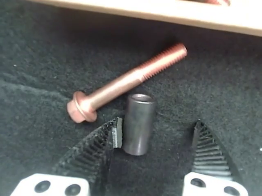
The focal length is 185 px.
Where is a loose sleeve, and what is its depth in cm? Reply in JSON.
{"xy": [138, 124], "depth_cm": 12.6}
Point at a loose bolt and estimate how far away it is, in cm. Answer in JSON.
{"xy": [123, 85], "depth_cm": 12.4}
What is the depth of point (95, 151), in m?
0.099
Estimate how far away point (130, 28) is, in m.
0.123
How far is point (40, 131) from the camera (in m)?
0.151
